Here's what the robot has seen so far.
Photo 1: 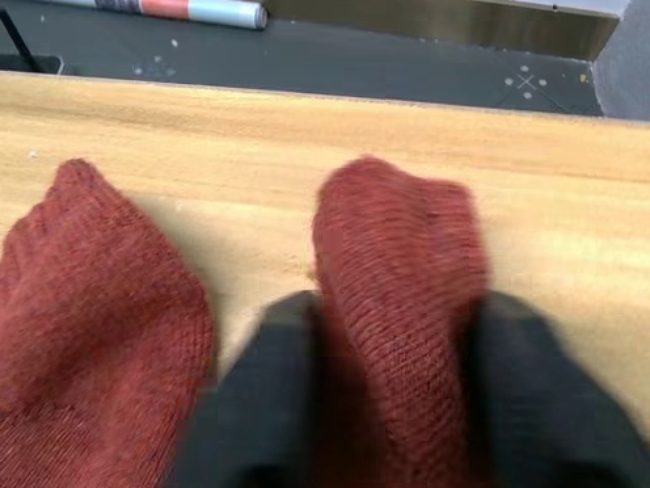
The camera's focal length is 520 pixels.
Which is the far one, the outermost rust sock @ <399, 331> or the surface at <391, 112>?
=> surface at <391, 112>
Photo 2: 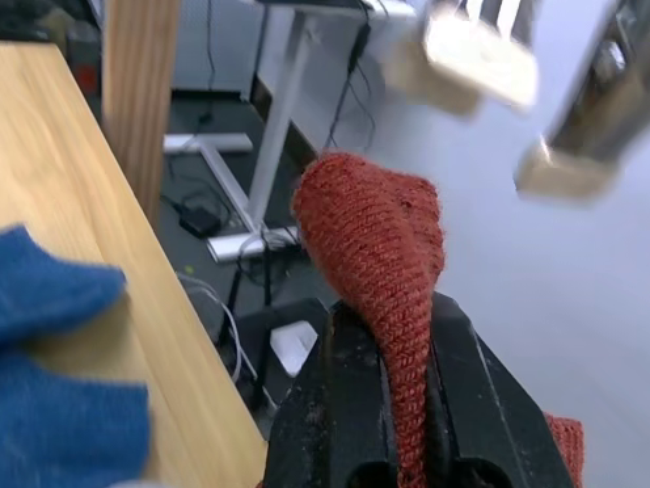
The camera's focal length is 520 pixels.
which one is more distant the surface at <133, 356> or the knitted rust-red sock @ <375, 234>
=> surface at <133, 356>
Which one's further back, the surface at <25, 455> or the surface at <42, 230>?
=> surface at <42, 230>
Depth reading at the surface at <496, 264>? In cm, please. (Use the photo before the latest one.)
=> 11.3
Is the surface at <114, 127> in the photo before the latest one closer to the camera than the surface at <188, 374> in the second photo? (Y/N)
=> Y
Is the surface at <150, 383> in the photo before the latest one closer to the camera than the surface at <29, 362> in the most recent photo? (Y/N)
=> Y
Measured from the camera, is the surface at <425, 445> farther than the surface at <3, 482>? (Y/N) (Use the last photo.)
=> N
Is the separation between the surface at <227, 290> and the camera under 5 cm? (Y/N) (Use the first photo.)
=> N
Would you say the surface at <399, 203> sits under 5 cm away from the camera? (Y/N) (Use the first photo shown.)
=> N
